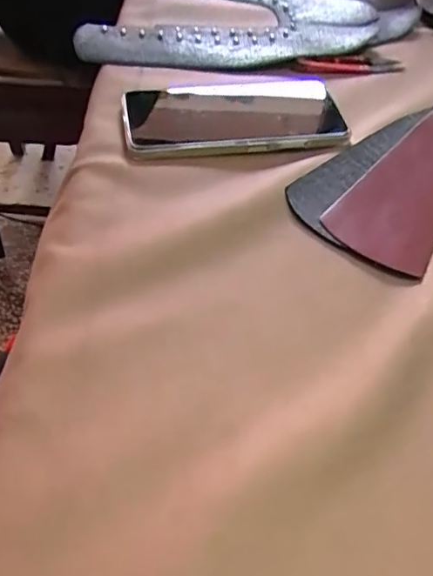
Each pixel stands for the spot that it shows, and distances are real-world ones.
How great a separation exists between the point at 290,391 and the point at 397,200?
0.568 feet

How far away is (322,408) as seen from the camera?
0.265 meters

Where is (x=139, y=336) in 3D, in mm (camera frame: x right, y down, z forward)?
(-41, 26, 287)

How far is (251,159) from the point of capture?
390 mm

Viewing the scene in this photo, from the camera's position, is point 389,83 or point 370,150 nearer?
point 370,150

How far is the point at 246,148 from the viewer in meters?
0.392

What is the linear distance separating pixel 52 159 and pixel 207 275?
1174mm

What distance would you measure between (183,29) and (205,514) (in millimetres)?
440

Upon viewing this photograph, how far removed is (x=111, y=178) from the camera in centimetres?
36.3

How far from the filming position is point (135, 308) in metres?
0.297

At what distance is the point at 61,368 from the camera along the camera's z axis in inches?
10.71

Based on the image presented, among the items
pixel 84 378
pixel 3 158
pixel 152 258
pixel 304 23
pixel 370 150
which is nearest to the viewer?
pixel 84 378

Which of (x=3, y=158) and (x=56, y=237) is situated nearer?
(x=56, y=237)

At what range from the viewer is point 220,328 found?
29.4 centimetres

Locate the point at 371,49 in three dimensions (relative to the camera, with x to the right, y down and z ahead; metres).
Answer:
(0.146, -0.225, 0.499)

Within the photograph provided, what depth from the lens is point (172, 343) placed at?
286 millimetres

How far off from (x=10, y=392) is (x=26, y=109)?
72.8 centimetres

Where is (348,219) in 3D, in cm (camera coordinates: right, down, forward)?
(8.7, -4.5, 35.1)

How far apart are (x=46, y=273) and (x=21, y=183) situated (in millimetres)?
1135

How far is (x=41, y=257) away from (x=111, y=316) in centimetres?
6.7

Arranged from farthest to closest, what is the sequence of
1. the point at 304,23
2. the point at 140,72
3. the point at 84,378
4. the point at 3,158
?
the point at 3,158 → the point at 304,23 → the point at 140,72 → the point at 84,378

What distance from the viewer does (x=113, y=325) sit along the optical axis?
28.9cm
